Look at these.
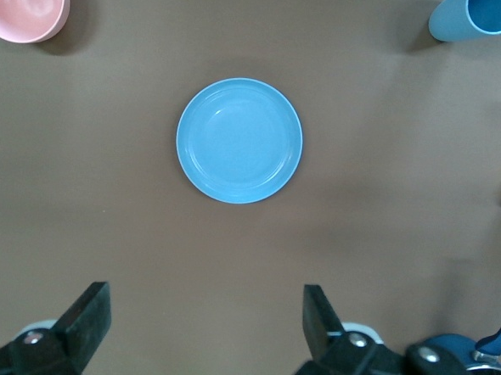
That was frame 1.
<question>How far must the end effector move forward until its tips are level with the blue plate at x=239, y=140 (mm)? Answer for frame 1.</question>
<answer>About 381 mm, forward only.</answer>
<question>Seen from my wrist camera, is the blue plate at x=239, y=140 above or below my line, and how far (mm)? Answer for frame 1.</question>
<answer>It's 69 mm up.</answer>
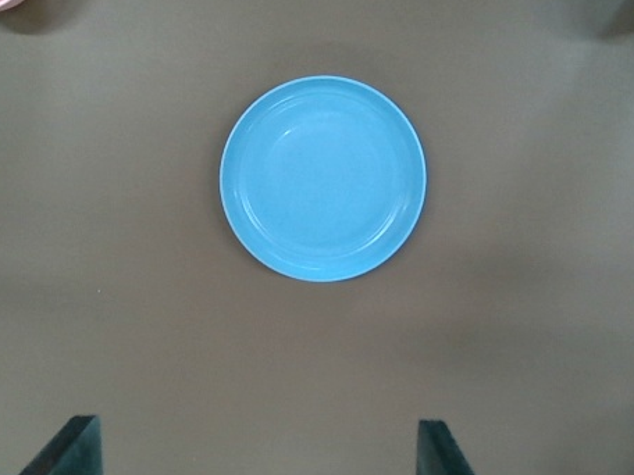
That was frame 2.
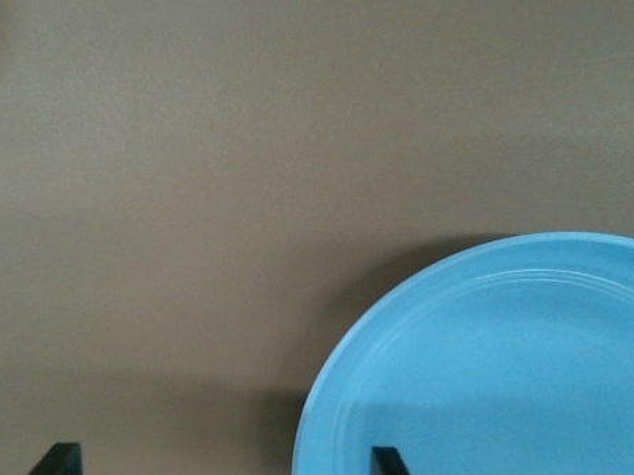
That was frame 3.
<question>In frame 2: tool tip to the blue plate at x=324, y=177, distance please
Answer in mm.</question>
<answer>Close to 392 mm.</answer>
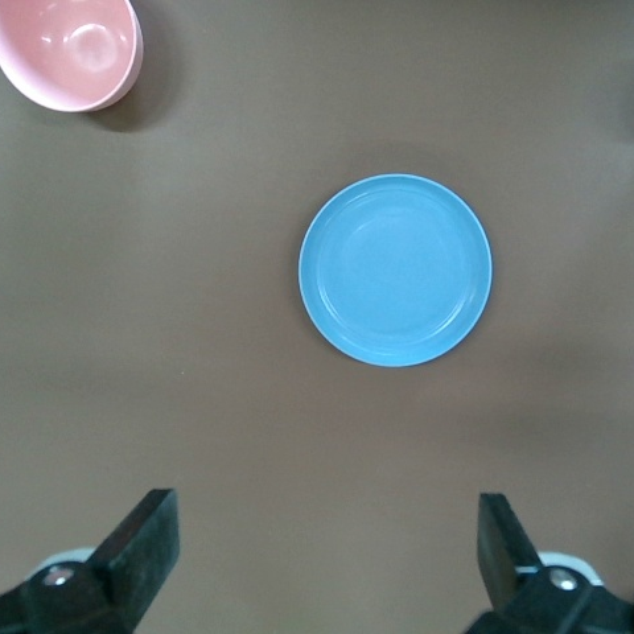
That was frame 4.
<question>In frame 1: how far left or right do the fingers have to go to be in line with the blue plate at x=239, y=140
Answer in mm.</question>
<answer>Looks like 27 mm right.</answer>
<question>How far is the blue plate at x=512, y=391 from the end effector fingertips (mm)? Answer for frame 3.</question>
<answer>That's about 129 mm.</answer>
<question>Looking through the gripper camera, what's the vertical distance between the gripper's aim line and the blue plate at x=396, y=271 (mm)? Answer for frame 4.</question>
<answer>A correction of 66 mm up.</answer>
